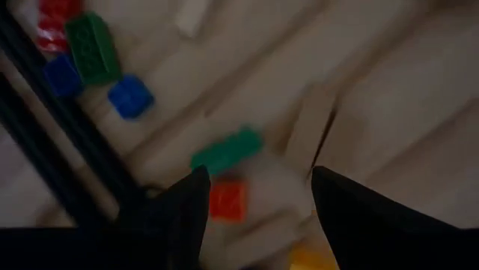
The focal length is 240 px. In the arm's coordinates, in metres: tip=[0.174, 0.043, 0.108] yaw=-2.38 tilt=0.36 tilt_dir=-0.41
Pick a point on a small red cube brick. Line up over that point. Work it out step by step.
Small red cube brick: at (228, 191)
Where the gripper would land: (271, 155)
Error right in the image ~ -0.037 m
Error up in the image ~ -0.031 m
Image right, in the arm's axes = (cos(yaw), sin(yaw)) = (cos(-2.38), sin(-2.38)) = (-0.724, -0.690)
Image up, in the arm's axes = (-sin(yaw), cos(yaw)) = (0.690, -0.724)
Move = error right * image right + error up * image up = -0.037 * (-0.724, -0.690) + (-0.031) * (0.690, -0.724) = (0.005, 0.048) m
Target = tip + move = (0.174, 0.043) + (0.005, 0.048) = (0.179, 0.091) m
Length of the move = sqrt(0.005**2 + 0.048**2) = 0.048 m
Lined up before moving (within 0.02 m)? 0.048 >= 0.02, so no
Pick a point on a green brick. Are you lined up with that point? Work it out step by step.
Green brick: at (88, 37)
Where the gripper would land: (271, 155)
Error right in the image ~ -0.175 m
Error up in the image ~ 0.115 m
Image right, in the arm's axes = (cos(yaw), sin(yaw)) = (cos(-2.38), sin(-2.38)) = (-0.724, -0.690)
Image up, in the arm's axes = (-sin(yaw), cos(yaw)) = (0.690, -0.724)
Move = error right * image right + error up * image up = -0.175 * (-0.724, -0.690) + 0.115 * (0.690, -0.724) = (0.206, 0.037) m
Target = tip + move = (0.174, 0.043) + (0.206, 0.037) = (0.380, 0.080) m
Length of the move = sqrt(0.206**2 + 0.037**2) = 0.209 m
Lined up (within 0.02 m)? 0.209 >= 0.02, so no
